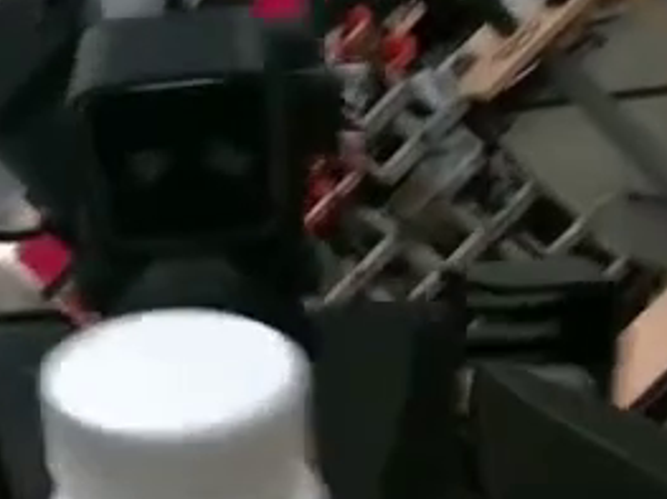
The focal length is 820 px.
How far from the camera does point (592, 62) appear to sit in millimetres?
4094

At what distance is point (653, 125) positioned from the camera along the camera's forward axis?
3204 mm

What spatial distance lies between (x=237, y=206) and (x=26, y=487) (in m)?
0.089

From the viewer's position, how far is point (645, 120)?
329.1 centimetres

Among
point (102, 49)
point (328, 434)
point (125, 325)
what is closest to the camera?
point (125, 325)

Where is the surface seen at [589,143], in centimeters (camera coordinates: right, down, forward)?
(94.5, -40.8, 342.9)

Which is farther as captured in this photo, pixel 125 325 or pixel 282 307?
pixel 282 307

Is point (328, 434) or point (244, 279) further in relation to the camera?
point (244, 279)

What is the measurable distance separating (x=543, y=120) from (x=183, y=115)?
3.981 metres

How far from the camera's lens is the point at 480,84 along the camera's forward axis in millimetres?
2226

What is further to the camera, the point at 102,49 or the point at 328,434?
the point at 102,49

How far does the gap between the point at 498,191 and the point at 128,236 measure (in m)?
2.083

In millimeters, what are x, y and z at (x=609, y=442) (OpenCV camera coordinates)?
(26, 19, 88)

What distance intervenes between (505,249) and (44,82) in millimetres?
2074

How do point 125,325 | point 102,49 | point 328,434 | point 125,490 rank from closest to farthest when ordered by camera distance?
point 125,490, point 125,325, point 328,434, point 102,49

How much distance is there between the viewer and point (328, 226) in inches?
86.03

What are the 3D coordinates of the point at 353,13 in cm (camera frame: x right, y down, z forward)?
(4.0, -58.8, 210.7)

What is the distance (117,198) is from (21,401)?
0.198ft

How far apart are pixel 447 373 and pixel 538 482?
0.304 ft

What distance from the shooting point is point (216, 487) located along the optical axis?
0.102 m

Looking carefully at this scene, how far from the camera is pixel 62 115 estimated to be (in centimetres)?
24.5

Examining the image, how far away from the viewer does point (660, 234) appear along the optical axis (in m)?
2.584

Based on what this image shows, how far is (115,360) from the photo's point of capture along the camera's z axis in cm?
11.3
